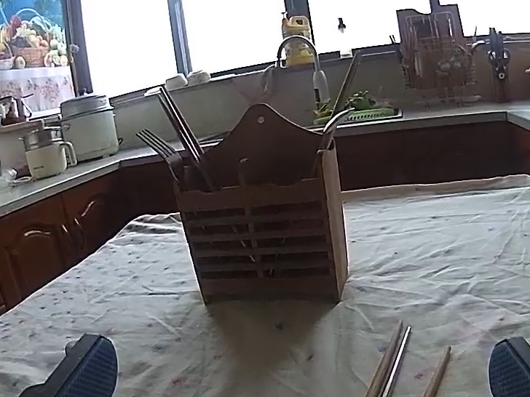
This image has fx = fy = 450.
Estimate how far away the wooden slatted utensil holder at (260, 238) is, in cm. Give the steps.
Physical size ≈ 19.4 cm
Edges: (249, 109), (269, 298)
Size in pixels = √((269 − 249)² + (298 − 109)²) = 190 px
Depth = focal length × physical size ÷ size in pixels = 450 × 19.4 ÷ 190 = 45.9 cm
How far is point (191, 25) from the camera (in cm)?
227.0
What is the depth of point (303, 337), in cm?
36.0
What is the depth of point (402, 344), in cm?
32.3
